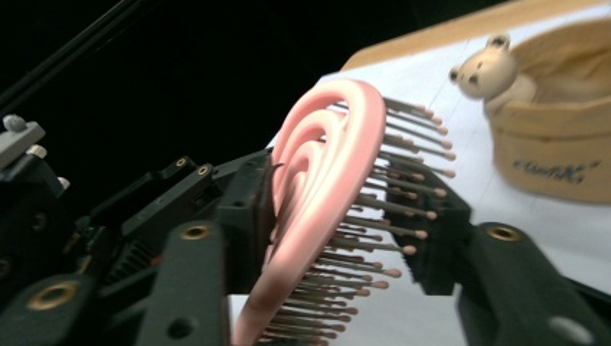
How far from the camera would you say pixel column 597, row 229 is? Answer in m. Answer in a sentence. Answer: The camera is 0.167 m from pixel column 597, row 229.
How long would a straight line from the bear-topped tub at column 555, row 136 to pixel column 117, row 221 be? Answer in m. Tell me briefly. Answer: Around 0.216 m.
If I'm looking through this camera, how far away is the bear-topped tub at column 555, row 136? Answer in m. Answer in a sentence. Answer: I'd estimate 0.151 m.
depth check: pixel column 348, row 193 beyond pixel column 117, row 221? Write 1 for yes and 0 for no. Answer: 0
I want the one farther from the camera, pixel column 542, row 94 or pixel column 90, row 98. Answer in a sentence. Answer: I think pixel column 90, row 98.
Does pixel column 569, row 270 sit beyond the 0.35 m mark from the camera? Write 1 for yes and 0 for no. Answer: 0
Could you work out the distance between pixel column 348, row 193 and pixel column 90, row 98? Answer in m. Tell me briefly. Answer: Roughly 1.003 m.
